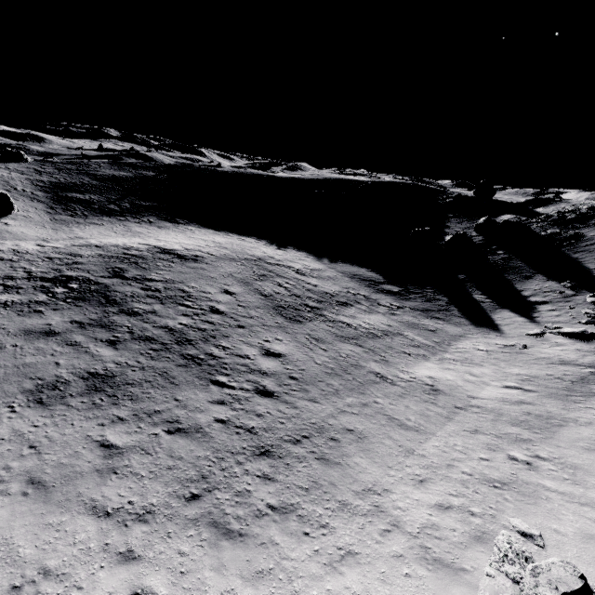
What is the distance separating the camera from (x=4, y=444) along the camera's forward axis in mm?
9891

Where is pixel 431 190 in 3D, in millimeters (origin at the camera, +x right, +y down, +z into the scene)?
(26261, -20991, 58156)

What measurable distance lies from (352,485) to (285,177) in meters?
65.7

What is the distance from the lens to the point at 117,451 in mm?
10305

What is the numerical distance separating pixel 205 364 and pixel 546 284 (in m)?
29.0

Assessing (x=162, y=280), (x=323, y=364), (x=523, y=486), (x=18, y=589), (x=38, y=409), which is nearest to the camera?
(x=18, y=589)

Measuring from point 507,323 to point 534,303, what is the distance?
433 cm

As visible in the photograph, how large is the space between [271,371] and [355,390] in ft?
14.7

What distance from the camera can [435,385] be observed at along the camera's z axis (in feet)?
53.4

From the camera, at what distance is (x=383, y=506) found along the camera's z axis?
9625mm

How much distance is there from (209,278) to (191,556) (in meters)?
19.1

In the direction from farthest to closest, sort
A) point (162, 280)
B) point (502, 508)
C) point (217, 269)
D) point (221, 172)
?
1. point (221, 172)
2. point (217, 269)
3. point (162, 280)
4. point (502, 508)

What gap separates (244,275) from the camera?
85.8 ft

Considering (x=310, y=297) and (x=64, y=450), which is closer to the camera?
(x=64, y=450)

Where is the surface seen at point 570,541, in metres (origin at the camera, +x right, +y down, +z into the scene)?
(7.85, 7.02, 8.56)

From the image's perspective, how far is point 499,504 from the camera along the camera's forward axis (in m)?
9.73

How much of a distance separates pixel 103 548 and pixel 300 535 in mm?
5215

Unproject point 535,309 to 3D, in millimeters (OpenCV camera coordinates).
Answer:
(18837, 918, 23500)

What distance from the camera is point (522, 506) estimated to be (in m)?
9.63

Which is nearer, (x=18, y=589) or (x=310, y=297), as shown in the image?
(x=18, y=589)

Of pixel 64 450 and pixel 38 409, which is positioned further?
pixel 38 409

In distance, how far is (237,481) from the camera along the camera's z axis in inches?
391

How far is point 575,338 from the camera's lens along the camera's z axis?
1916 centimetres
